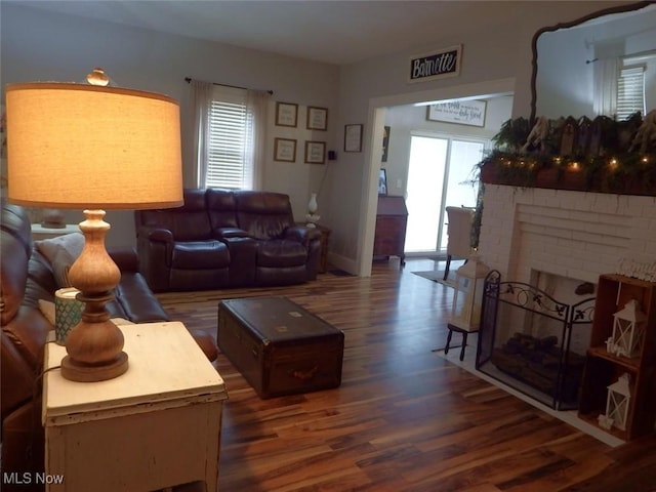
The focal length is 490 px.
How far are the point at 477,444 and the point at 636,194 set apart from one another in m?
1.63

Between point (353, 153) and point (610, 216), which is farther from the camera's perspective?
point (353, 153)

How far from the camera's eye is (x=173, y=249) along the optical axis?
15.3ft

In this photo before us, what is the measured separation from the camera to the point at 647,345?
2.51m

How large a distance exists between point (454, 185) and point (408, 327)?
172 inches

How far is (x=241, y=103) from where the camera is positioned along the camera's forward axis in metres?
5.79

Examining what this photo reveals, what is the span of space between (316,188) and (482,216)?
3.14 metres

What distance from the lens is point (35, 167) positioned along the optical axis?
3.65 feet

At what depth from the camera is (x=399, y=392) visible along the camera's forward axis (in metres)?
2.94

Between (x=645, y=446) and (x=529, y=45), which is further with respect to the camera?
(x=529, y=45)

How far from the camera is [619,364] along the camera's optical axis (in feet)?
8.48

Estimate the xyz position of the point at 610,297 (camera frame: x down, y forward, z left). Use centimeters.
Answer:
(29, 273, -156)

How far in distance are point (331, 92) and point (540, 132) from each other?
3.58 meters

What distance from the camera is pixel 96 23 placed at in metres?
4.97

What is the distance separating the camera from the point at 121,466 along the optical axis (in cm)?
129

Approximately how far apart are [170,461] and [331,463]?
1.02m

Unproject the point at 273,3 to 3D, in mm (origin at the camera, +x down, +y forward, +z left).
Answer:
(-1996, 4055, 452)

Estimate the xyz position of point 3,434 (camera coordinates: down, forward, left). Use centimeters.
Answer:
(58, 151, 100)

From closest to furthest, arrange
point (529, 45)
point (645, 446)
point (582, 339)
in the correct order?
point (645, 446), point (582, 339), point (529, 45)

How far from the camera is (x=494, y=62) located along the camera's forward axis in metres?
4.16

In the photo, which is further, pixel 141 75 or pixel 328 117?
pixel 328 117

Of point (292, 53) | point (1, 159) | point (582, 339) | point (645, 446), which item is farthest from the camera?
point (292, 53)

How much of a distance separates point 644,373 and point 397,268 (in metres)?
4.25
